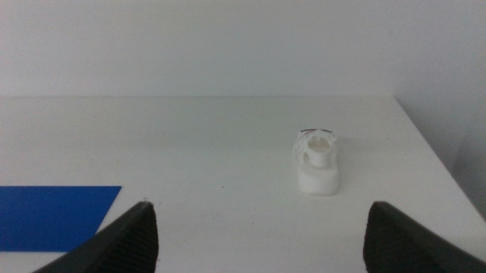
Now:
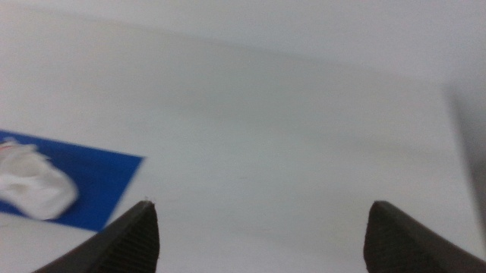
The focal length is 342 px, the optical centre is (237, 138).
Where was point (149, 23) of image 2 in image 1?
[118, 87]
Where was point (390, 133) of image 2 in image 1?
[353, 135]
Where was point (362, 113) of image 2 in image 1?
[324, 125]
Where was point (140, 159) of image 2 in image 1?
[116, 188]
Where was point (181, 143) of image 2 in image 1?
[156, 170]
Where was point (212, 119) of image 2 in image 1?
[184, 148]
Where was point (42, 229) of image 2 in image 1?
[15, 259]
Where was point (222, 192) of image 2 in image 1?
[199, 202]
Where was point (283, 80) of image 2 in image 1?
[247, 112]
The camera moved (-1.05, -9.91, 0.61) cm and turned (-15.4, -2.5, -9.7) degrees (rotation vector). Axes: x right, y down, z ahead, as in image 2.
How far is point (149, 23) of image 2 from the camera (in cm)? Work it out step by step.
Match in image 1: (118, 87)
Lens distortion: small
With the camera's turn undone = (118, 87) rotated by (15.4, 2.5, 9.7) degrees = (144, -32)
Disparity in y = -32 - 23 = -55 px
Pixels from centre = -32 - 138 = -170 px
Depth = (focal length × move down - pixels from centre × move ahead) / disparity = (342 × (-9.91) - (-170) × 0.61) / (-55) = (-3389.22 - (-103.7)) / (-55) = -3285.52 / (-55) = 59.7 cm
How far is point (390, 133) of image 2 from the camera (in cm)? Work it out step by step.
Match in image 1: (353, 135)
Lens distortion: small
With the camera's turn undone = (353, 135) rotated by (15.4, 2.5, 9.7) degrees = (381, 63)
Disparity in y = 63 - 133 = -70 px
Pixels from centre = 63 - 138 = -75 px
Depth = (focal length × move down - pixels from centre × move ahead) / disparity = (342 × (-9.91) - (-75) × 0.61) / (-70) = (-3389.22 - (-45.75)) / (-70) = -3343.47 / (-70) = 47.8 cm
